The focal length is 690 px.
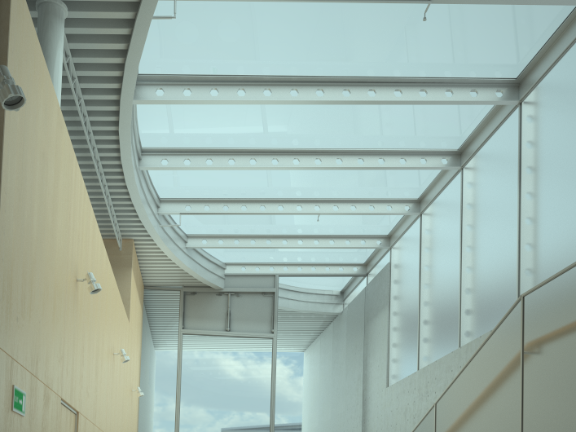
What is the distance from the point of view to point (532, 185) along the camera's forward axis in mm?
8467

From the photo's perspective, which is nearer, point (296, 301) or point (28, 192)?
point (28, 192)

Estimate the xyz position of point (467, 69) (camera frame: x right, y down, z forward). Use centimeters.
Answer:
(197, -150, 889)

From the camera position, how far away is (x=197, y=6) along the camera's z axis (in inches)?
297

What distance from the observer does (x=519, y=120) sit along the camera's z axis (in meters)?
9.10

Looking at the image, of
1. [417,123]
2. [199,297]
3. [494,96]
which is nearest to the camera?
[494,96]

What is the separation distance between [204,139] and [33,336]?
19.1 feet

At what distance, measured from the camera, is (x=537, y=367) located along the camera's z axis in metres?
4.33

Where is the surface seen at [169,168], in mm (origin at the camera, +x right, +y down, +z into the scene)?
(-1626, -618, 10133)

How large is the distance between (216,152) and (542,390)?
6.83 m

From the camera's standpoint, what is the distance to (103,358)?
8.00m

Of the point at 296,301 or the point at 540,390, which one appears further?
the point at 296,301

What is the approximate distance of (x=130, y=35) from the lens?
23.3ft

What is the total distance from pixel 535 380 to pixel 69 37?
5087 mm

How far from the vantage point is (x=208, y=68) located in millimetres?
8486

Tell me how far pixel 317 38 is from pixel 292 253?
693 centimetres

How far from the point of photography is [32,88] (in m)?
4.67

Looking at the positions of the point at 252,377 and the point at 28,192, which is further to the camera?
the point at 252,377

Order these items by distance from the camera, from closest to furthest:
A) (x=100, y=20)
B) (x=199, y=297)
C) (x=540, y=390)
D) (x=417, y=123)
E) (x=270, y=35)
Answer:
(x=540, y=390), (x=100, y=20), (x=270, y=35), (x=417, y=123), (x=199, y=297)

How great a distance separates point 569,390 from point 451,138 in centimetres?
681

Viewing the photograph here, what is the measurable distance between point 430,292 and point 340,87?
3.85 metres

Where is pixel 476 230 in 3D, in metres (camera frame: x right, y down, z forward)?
(2.49, 0.22, 9.86)

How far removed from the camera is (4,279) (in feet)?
12.4
